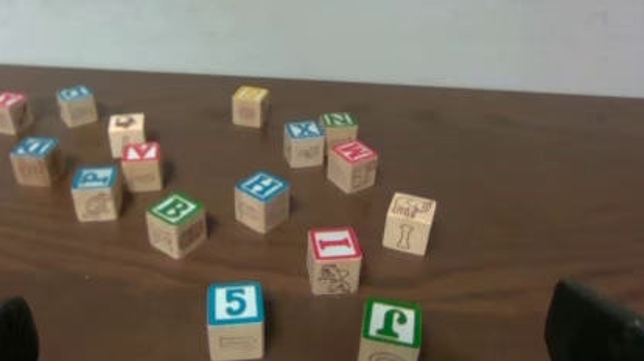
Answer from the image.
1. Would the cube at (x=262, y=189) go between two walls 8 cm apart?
yes
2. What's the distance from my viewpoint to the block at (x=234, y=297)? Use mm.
approx. 279 mm
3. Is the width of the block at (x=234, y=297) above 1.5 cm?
yes
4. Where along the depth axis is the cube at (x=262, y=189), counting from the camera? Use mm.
approx. 370 mm
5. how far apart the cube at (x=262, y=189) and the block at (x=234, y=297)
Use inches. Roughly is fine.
approx. 4 in
